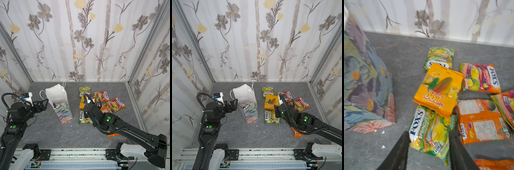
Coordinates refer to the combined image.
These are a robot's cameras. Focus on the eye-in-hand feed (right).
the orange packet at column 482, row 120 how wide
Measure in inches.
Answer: 5.3 inches
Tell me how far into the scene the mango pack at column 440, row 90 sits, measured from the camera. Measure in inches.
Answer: 13.1 inches
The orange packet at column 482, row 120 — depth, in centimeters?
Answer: 30.3 centimeters
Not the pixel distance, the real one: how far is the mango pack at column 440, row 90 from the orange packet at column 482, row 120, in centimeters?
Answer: 15.7 centimeters
